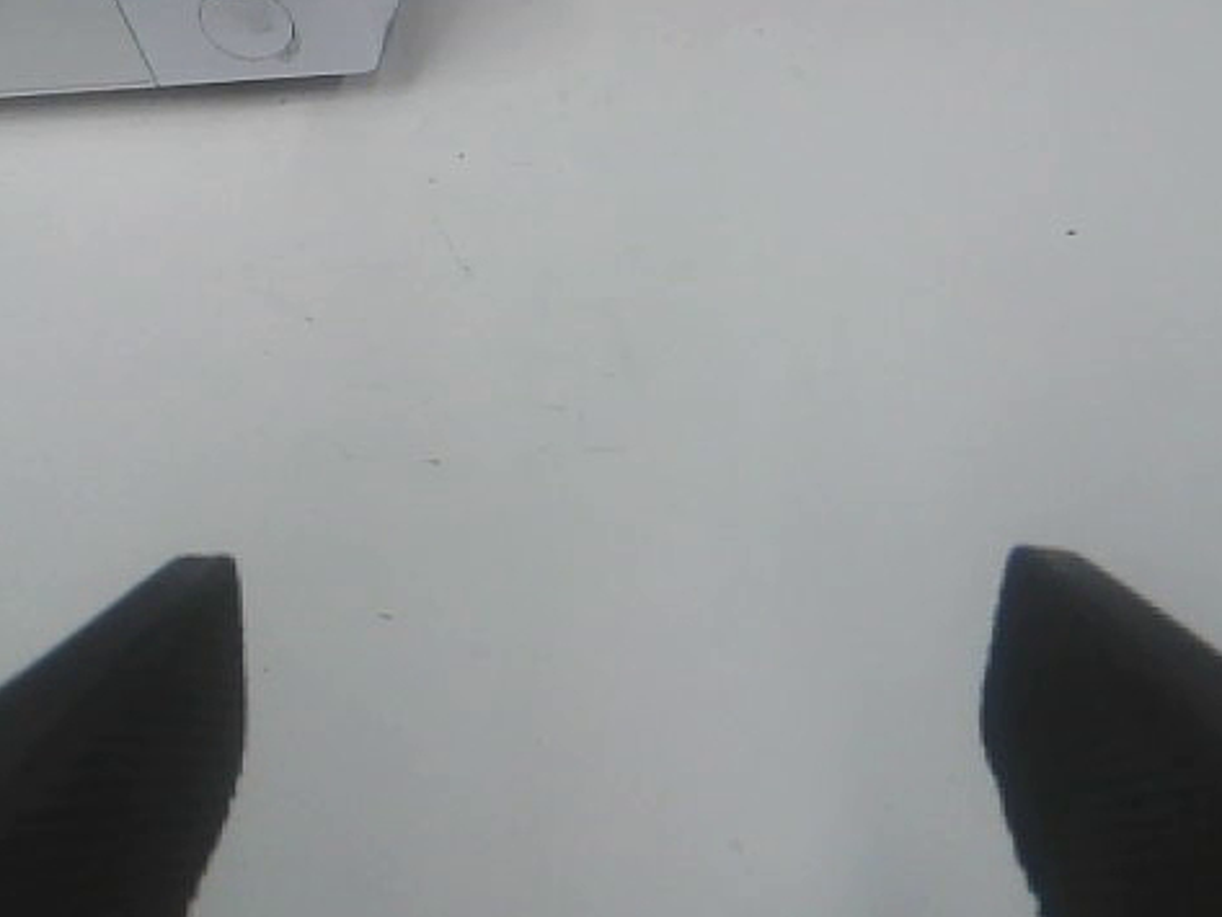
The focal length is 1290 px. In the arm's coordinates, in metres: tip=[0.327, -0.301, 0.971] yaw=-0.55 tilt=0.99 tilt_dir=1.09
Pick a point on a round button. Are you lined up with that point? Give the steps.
Round button: pixel (244, 21)
Going straight down, the gripper lands: below the image
Error right in the image ≈ -0.157 m
Error up in the image ≈ 0.339 m
Image right, in the arm's axes = (cos(yaw), sin(yaw)) = (cos(-0.55), sin(-0.55)) = (0.853, -0.523)
Image up, in the arm's axes = (-sin(yaw), cos(yaw)) = (0.523, 0.853)
Move = error right × image right + error up × image up = -0.157 × (0.853, -0.523) + 0.339 × (0.523, 0.853) = (0.043, 0.371) m
Target = tip + move = (0.327, -0.301) + (0.043, 0.371) = (0.370, 0.070) m
Distance to move = √(0.043² + 0.371²) = 0.373 m
Lined up (within 0.02 m)? 0.373 ≥ 0.02, so no
